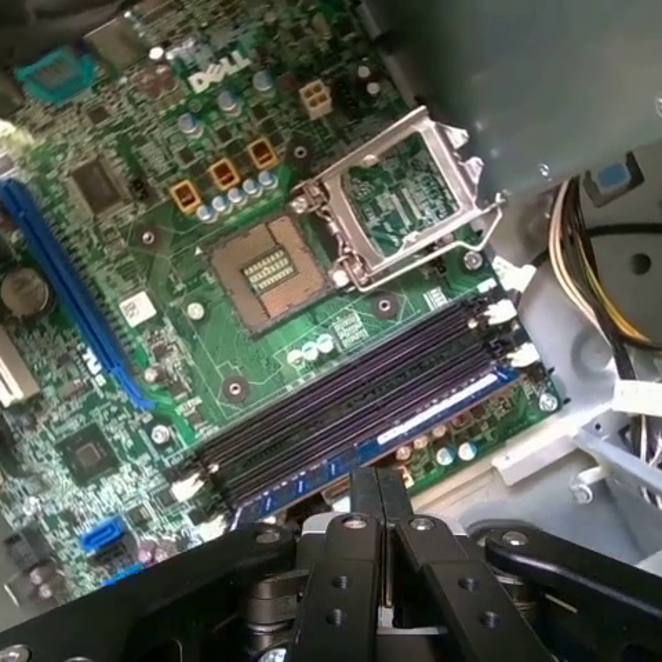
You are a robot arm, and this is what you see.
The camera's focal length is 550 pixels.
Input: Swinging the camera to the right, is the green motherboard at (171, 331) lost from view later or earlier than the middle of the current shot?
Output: Earlier
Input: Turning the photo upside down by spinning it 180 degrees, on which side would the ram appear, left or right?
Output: Left
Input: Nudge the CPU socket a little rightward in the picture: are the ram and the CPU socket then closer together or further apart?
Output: Closer together
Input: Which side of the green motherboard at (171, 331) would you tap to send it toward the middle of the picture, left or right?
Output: Left
